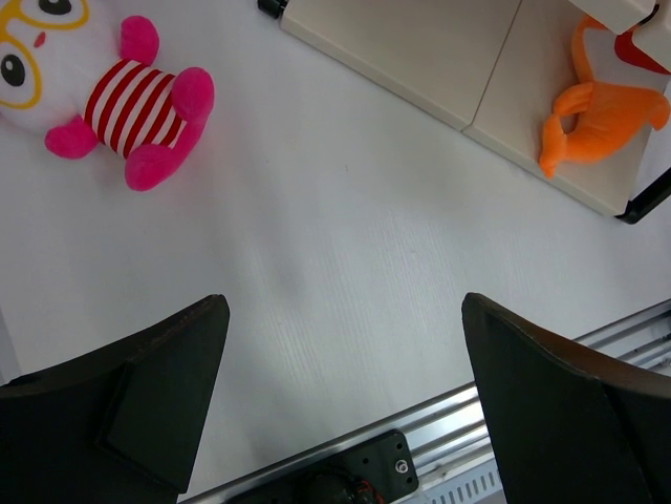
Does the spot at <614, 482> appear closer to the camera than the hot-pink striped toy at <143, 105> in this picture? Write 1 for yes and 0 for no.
1
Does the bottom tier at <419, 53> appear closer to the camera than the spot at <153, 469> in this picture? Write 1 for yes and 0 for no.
0
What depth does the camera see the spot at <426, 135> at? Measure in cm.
46.5 centimeters, roughly.
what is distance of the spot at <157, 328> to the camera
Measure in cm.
I'd say 10.9 centimeters.
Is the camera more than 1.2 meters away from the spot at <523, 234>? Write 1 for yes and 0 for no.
0
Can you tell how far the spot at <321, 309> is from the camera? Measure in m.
0.434 meters, roughly.
